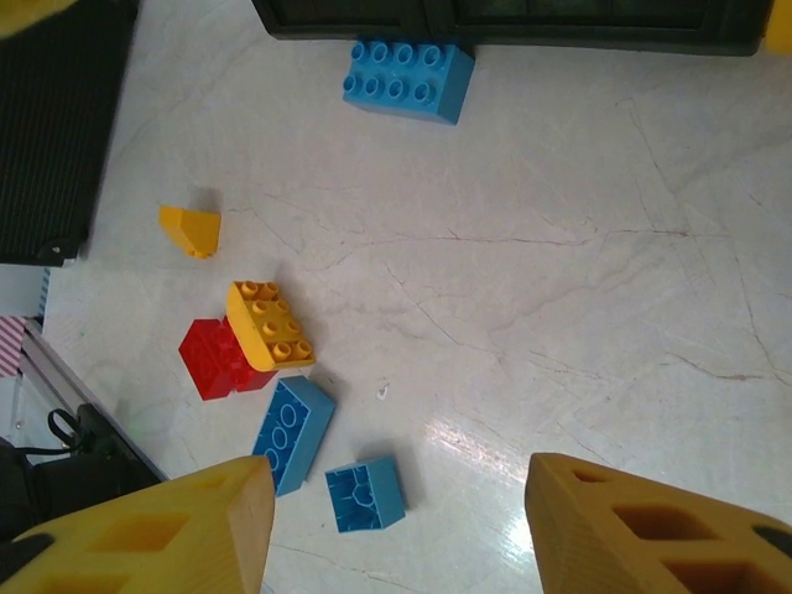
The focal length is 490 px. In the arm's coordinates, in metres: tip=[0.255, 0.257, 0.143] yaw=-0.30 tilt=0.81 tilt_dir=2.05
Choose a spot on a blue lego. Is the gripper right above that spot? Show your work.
Blue lego: at (408, 77)
Going straight down, the gripper lands at: (588, 403)
Gap right in the picture: about -0.070 m
Gap up in the picture: about 0.153 m
Picture right, in the arm's axes = (cos(yaw), sin(yaw)) = (cos(-0.30), sin(-0.30)) = (0.955, -0.296)
Picture up, in the arm's axes = (-sin(yaw), cos(yaw)) = (0.296, 0.955)
Move = gap right * picture right + gap up * picture up = -0.070 * (0.955, -0.296) + 0.153 * (0.296, 0.955) = (-0.022, 0.167) m
New position = tip + move = (0.255, 0.257) + (-0.022, 0.167) = (0.233, 0.424) m
Length of the move = sqrt((-0.022)^2 + 0.167^2) = 0.168 m
Lined up (within 0.02 m)? 0.168 >= 0.02, so no
